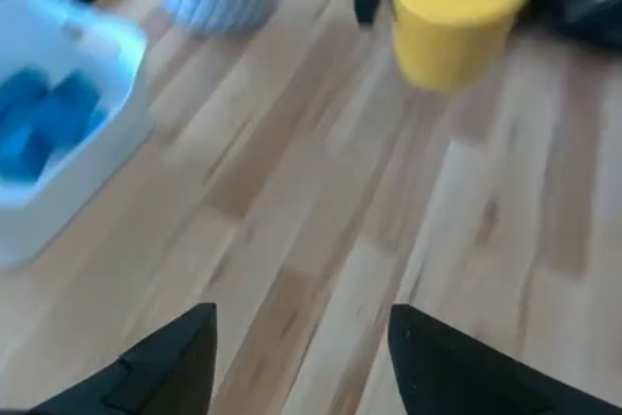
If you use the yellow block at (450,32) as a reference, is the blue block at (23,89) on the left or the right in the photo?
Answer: Left
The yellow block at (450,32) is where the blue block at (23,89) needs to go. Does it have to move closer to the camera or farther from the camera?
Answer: Closer
